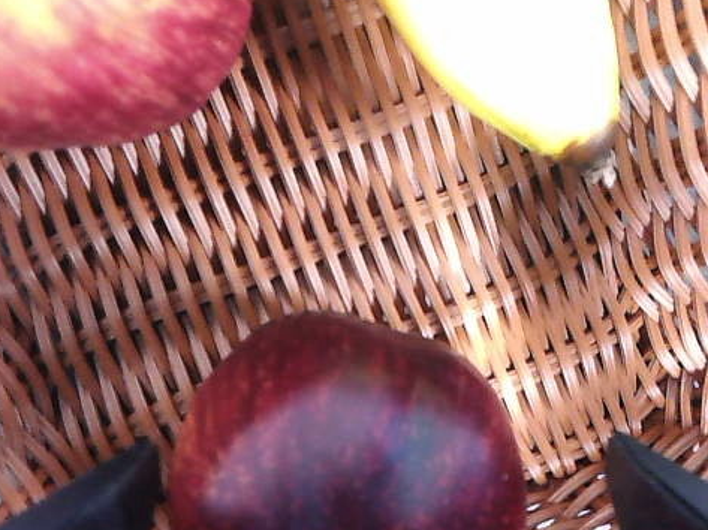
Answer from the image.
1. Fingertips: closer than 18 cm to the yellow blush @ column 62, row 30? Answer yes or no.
yes
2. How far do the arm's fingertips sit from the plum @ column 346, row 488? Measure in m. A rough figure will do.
0.03 m
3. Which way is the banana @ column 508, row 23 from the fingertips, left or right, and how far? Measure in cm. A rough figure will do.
2 cm right
